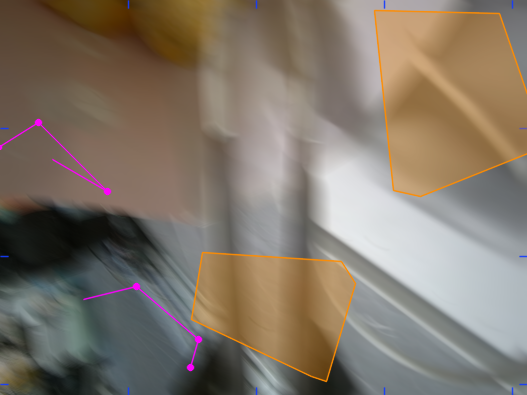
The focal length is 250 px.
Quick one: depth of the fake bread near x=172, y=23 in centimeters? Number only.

14.5

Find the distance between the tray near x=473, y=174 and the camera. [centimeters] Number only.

12.7

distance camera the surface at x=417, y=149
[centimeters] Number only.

14.0

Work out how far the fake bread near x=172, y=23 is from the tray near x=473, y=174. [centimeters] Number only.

18.2

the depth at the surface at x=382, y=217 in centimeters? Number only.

16.0

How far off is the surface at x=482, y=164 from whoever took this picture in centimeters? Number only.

12.4

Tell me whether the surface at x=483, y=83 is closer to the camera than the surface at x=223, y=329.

no

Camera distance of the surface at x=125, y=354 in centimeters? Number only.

55.1

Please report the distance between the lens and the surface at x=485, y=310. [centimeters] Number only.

13.6

